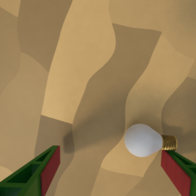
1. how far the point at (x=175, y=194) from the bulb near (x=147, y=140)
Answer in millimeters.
Approximately 82 millimeters.
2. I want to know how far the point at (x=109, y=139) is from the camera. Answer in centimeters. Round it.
Approximately 14 centimeters.
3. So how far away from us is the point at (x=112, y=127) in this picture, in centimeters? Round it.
Approximately 13 centimeters.
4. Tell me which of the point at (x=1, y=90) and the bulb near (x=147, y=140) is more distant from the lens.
The point at (x=1, y=90).
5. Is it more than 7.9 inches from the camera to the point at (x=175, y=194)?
No.
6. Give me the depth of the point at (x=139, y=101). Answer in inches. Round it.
Approximately 5 inches.
